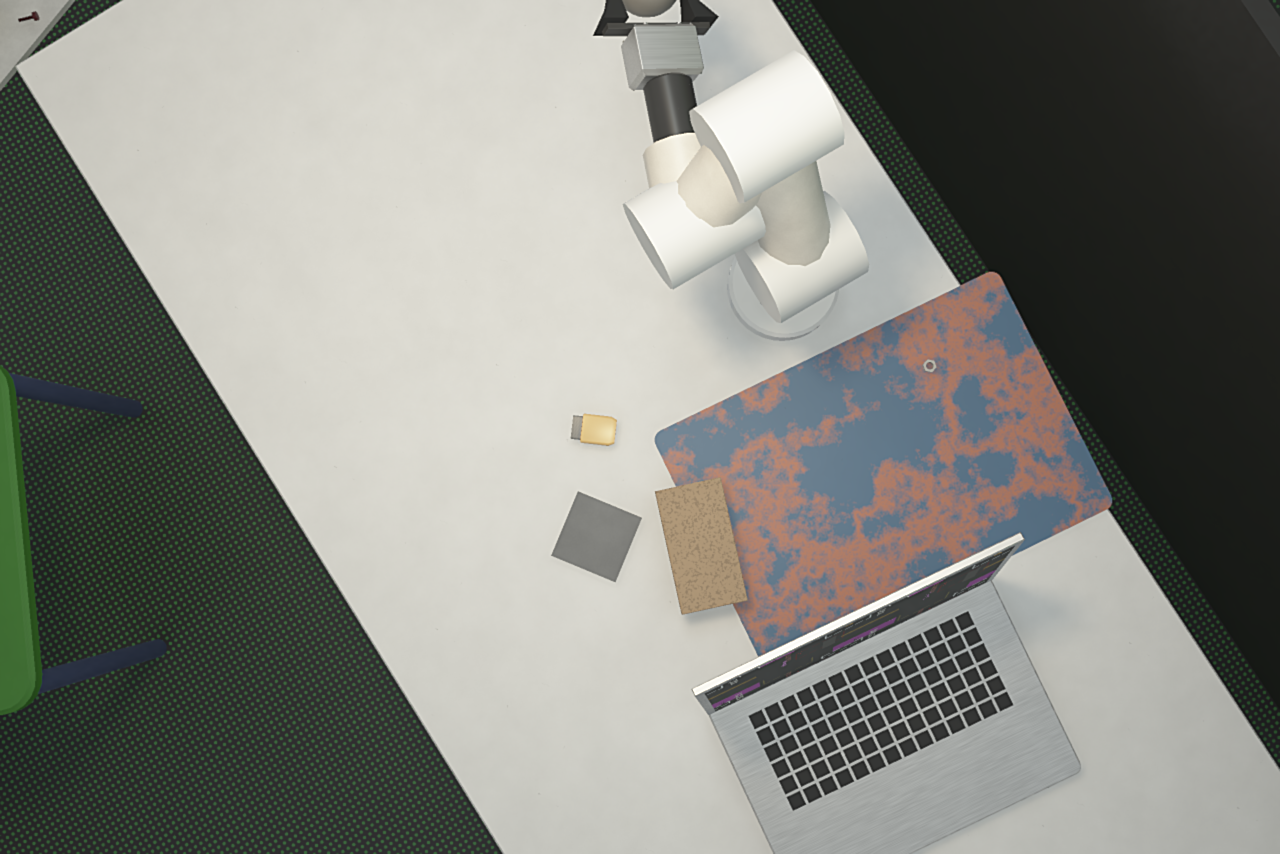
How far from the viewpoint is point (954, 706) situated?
139.7cm

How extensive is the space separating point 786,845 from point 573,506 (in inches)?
16.85

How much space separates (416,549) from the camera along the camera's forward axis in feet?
4.661

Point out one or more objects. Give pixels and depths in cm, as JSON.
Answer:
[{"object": "plug", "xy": [594, 429], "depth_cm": 141.7}, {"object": "box", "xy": [701, 546], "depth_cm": 138.8}]

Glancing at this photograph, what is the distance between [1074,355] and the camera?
6.423 ft

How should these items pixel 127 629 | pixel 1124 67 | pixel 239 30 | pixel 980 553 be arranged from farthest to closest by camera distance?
pixel 127 629 > pixel 239 30 > pixel 1124 67 > pixel 980 553

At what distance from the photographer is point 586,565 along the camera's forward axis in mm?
1415

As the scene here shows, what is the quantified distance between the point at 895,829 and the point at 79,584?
1344 mm

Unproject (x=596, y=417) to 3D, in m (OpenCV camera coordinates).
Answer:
(-0.047, -0.010, 1.418)

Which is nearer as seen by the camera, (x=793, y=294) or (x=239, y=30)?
(x=793, y=294)

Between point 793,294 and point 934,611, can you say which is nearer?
point 793,294

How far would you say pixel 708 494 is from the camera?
1.391 m

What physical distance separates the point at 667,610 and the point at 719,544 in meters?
0.097

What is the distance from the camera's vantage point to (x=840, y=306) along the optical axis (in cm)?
143.7

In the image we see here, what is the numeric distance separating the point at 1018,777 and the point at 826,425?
1.406ft

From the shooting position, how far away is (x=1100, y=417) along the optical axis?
2009 mm

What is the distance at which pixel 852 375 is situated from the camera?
143.0 centimetres

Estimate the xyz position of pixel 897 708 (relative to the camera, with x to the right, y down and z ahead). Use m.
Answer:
(0.277, 0.302, 1.397)
